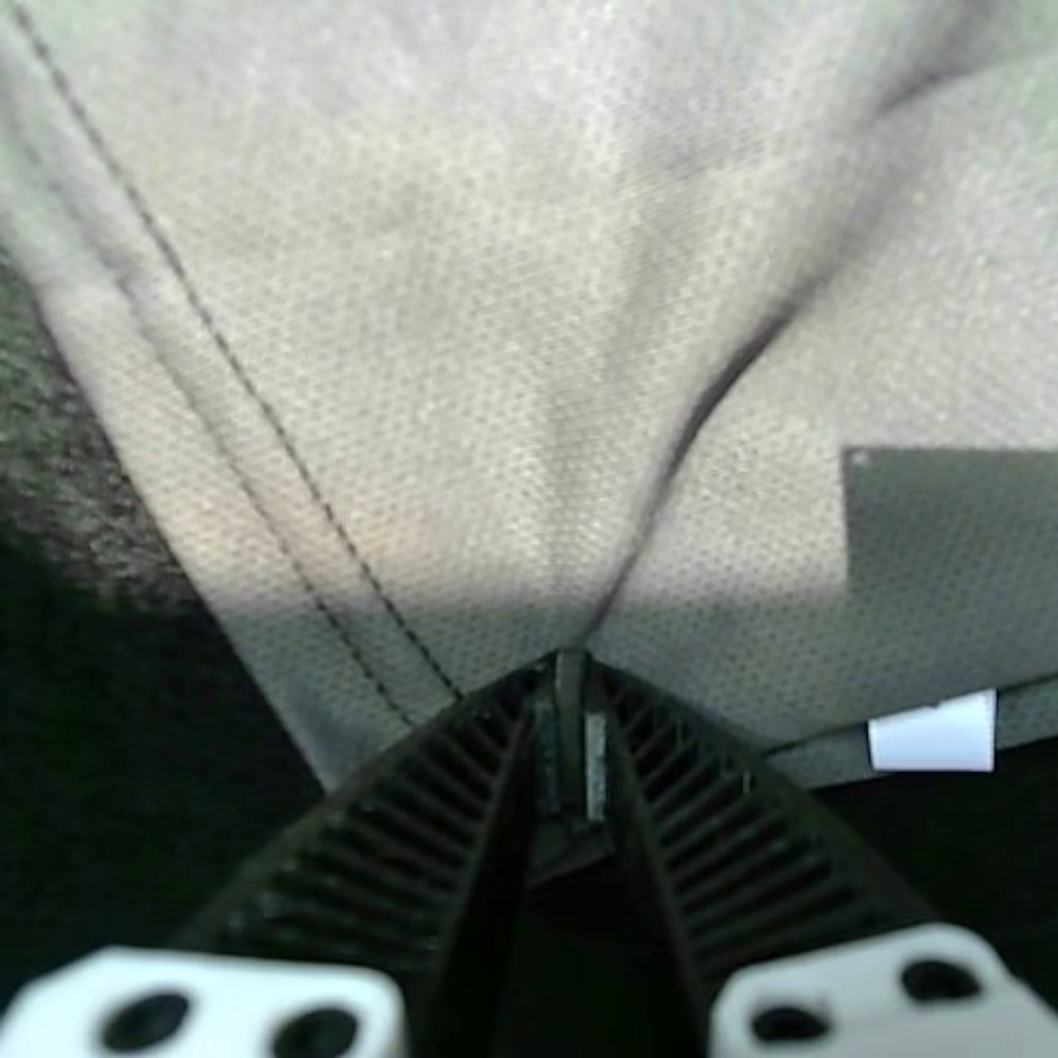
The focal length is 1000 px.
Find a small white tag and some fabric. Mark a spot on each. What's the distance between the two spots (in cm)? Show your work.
Small white tag: pixel (948, 737), depth ≈ 13.2 cm
Fabric: pixel (499, 331), depth ≈ 12.4 cm
Gap across the image ≈ 7.8 cm
Depth gap = 13.2 − 12.4 = 0.8 cm
Straight-line distance = √(gap across the image² + depth gap²) = √(7.8² + 0.8²) = 7.8 cm
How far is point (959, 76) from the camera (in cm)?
12.0
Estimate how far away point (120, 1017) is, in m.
0.069
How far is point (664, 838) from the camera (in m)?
0.095
